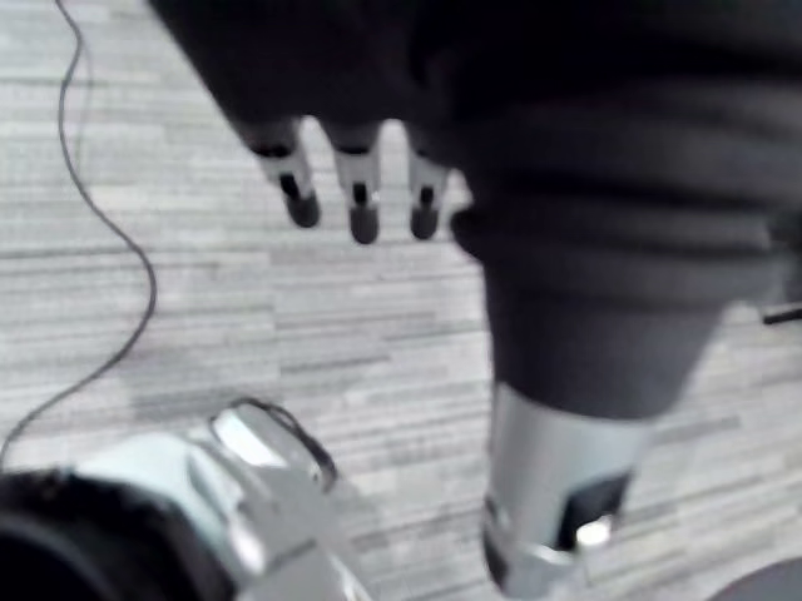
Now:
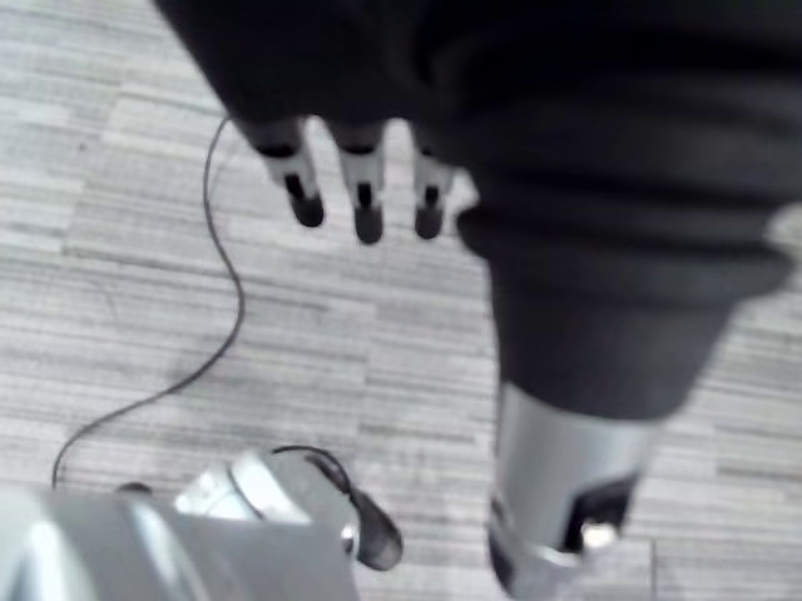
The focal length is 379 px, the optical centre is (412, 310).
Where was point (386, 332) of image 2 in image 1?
[287, 277]
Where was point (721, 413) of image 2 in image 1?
hidden
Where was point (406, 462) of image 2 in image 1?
[332, 391]
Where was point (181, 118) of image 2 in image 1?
[10, 94]
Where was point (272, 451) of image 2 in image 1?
[198, 409]
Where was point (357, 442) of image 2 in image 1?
[282, 384]
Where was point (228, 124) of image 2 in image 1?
[65, 91]
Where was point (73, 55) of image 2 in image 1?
out of view
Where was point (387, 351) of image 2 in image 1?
[292, 295]
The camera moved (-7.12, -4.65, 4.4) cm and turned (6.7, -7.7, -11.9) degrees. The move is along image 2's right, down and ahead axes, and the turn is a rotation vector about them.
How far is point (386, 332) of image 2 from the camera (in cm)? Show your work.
Same point in image 1: (287, 277)
Lens distortion: small
Without the rotation = (287, 277) rotated by (-6.7, 7.7, 11.9) degrees = (346, 303)
Disparity in x = 346 - 386 = -40 px
Pixels from centre = 346 - 412 = -66 px
Depth = (focal length * move right - pixels from centre * move ahead) / disparity = (379 * (-7.12) - (-66) * 4.4) / (-40) = (-2698.48 - (-290.4)) / (-40) = -2408.08 / (-40) = 60.2 cm
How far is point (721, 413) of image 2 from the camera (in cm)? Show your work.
Same point in image 1: hidden, so can't triangulate
Estimated depth ≈ 67.6 cm
